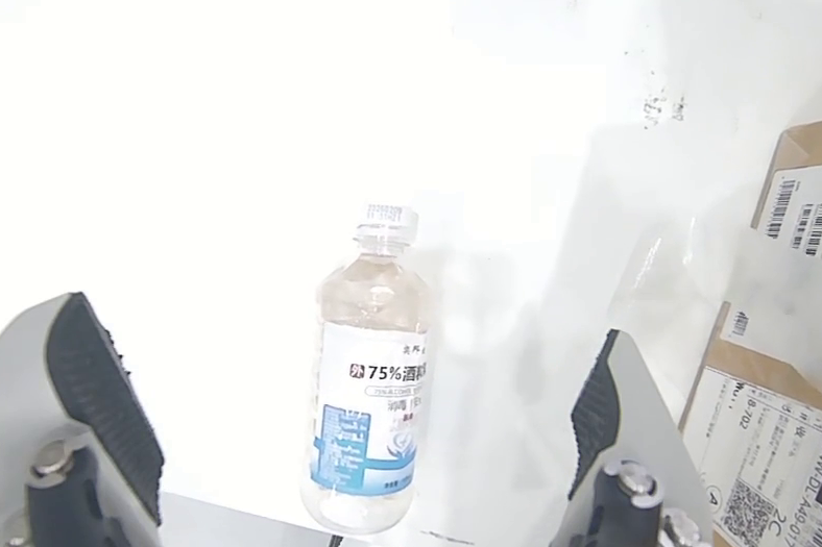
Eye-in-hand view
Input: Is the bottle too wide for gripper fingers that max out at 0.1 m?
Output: no
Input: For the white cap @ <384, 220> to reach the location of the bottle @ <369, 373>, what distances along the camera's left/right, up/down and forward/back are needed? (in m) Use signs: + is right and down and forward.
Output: [-0.008, 0.079, -0.006]
